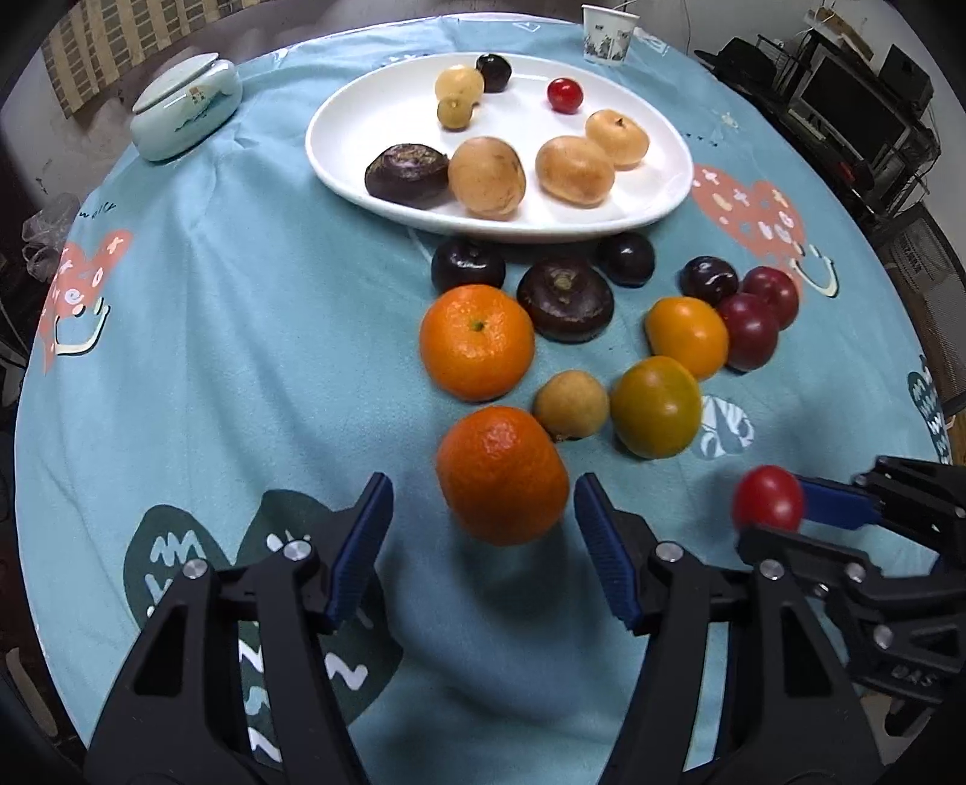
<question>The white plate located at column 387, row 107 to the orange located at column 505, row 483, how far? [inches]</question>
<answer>roughly 11.1 inches</answer>
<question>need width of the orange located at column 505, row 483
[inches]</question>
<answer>roughly 1.5 inches</answer>
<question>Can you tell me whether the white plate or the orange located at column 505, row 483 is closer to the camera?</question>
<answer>the orange</answer>
